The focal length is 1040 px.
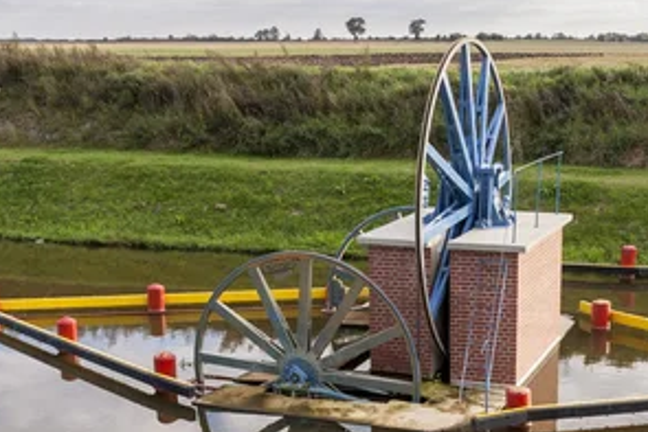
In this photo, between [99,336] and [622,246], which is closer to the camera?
[99,336]

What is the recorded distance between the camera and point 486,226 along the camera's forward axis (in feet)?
42.3

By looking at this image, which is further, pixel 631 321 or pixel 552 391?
pixel 631 321

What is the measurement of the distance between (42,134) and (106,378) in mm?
18791

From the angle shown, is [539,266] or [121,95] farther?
[121,95]

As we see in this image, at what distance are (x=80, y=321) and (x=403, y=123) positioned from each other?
13.4m

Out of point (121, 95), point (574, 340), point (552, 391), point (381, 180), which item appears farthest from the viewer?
point (121, 95)

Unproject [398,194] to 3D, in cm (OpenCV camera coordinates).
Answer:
(160, -46, 2229)

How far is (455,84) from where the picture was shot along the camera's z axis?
28.7m

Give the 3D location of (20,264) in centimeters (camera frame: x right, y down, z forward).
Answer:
(-582, 94, 2027)

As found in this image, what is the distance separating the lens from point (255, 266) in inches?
458

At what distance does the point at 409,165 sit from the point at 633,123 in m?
5.62

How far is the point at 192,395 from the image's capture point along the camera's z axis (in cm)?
1173

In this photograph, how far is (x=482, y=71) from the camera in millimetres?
13627

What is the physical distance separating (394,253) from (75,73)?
73.9 ft

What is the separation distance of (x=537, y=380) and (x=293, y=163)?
14142 millimetres

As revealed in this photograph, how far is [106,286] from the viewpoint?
18362 mm

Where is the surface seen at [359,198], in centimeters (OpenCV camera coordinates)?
(75, -37, 2228)

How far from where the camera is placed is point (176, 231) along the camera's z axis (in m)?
22.2

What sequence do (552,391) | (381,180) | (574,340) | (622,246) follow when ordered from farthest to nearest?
1. (381,180)
2. (622,246)
3. (574,340)
4. (552,391)

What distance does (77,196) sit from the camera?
24388mm

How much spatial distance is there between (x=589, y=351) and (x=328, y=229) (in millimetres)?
8449

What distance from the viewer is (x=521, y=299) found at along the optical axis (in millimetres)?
11701
